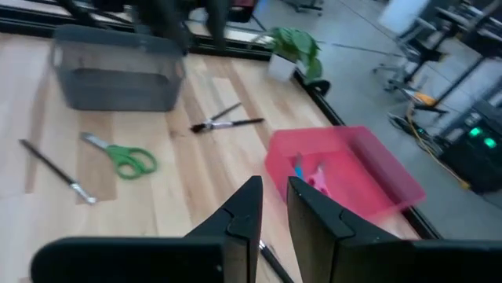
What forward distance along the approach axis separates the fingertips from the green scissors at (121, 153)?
0.257 metres
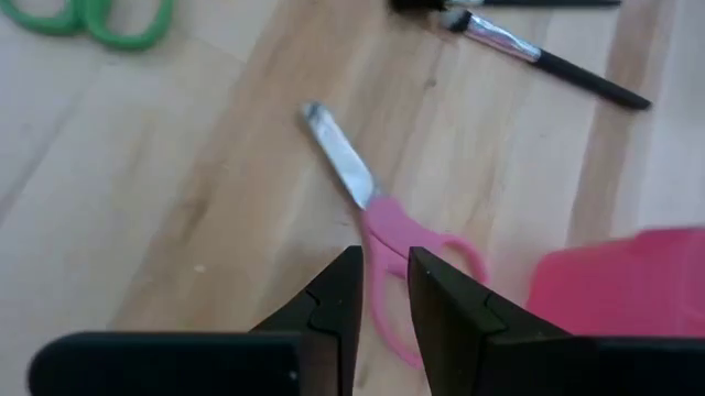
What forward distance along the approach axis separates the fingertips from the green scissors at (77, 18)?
0.048 metres
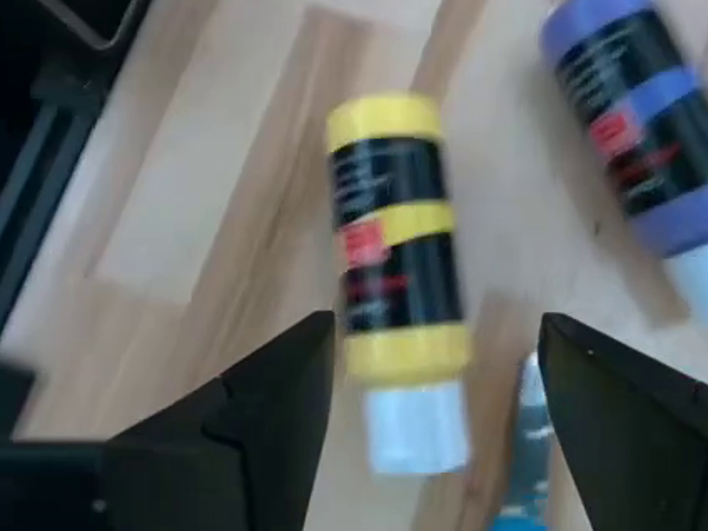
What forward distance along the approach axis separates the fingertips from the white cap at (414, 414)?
0.019 metres
